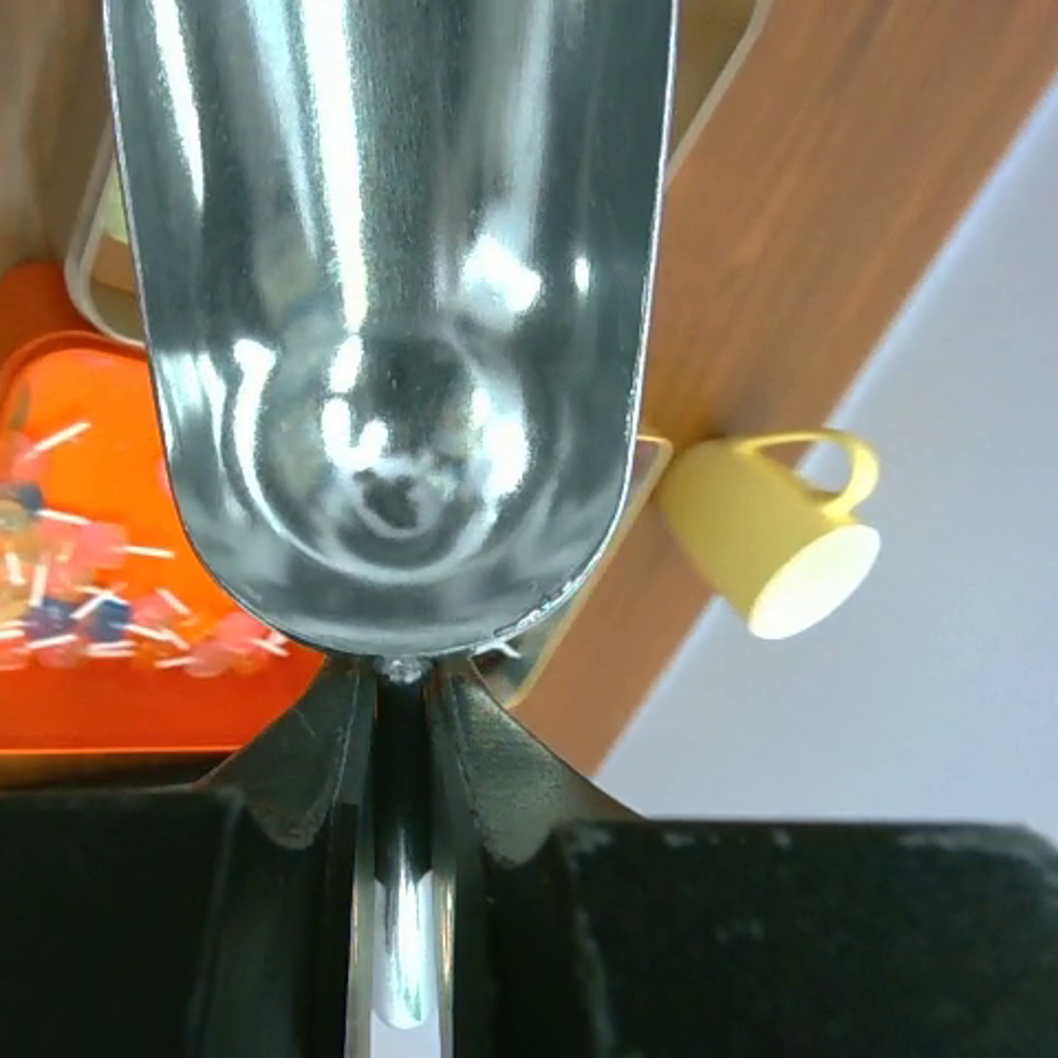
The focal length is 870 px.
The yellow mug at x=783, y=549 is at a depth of 44.9 cm.
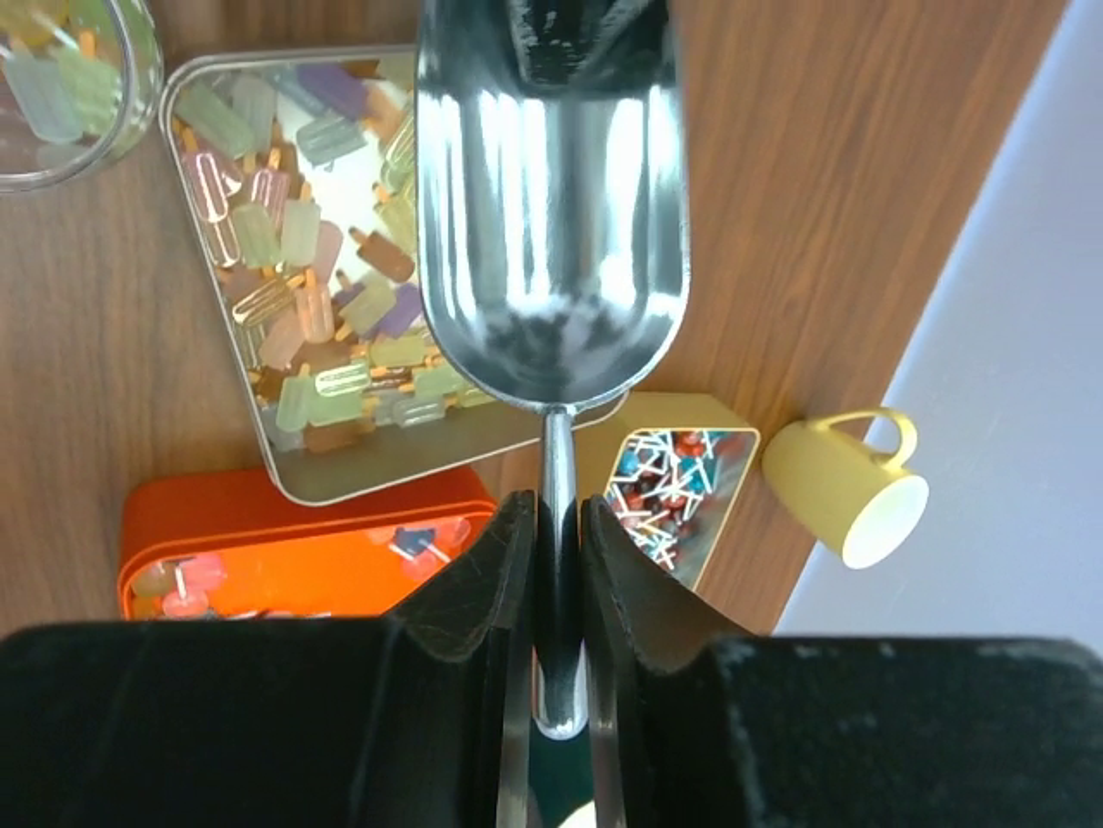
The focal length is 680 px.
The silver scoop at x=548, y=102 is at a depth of 12.0 cm.
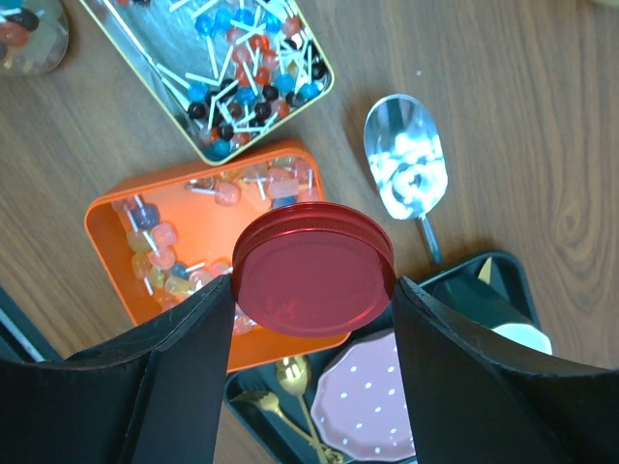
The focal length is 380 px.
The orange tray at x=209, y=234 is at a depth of 35.6 cm.
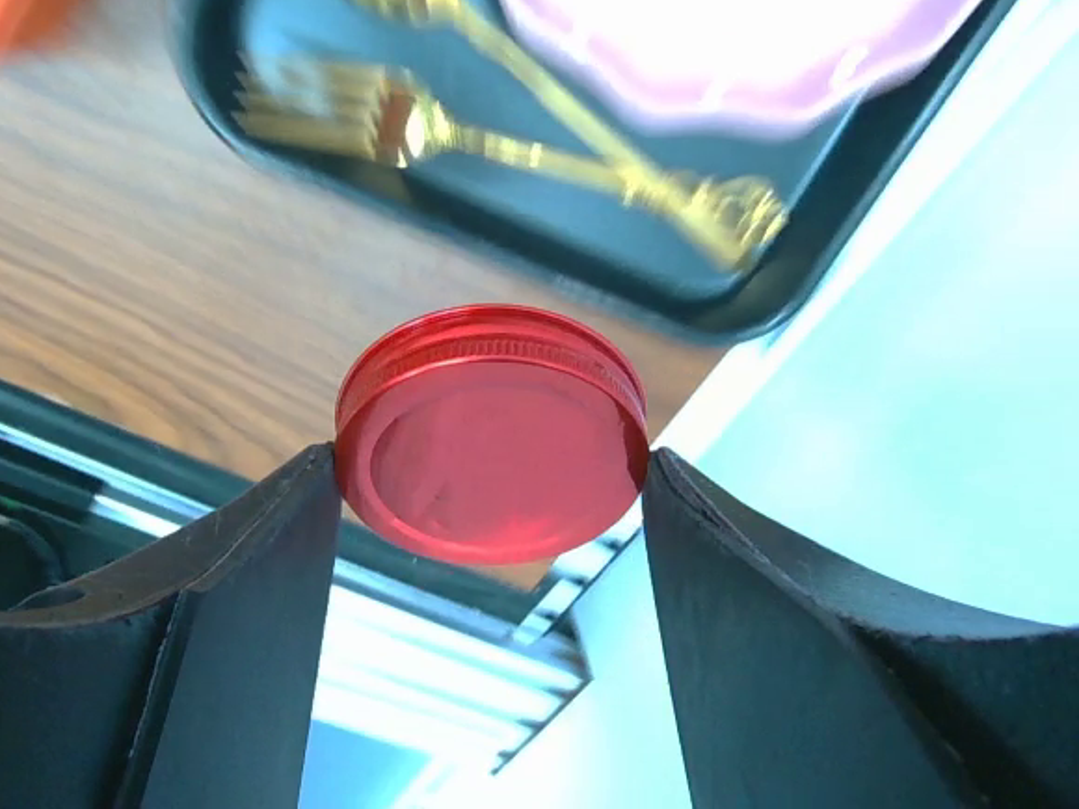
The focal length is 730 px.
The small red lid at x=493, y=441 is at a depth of 14.0 cm.
